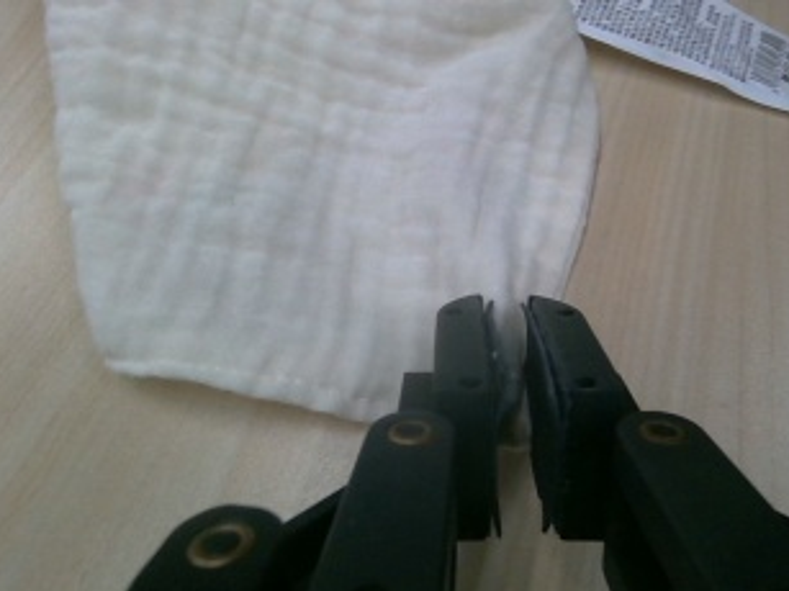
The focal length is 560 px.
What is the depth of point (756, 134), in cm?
14.4
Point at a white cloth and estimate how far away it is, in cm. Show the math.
Position in the image: (330, 150)
Opposite edges: (73, 209), (584, 209)
Span in pixels = 584 − 73 = 511 px
Actual span ≈ 11.5 cm
Depth = focal length × actual span / span in pixels = 560 × 11.5 / 511 = 12.6 cm
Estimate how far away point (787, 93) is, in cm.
14.9
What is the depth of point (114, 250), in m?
0.103
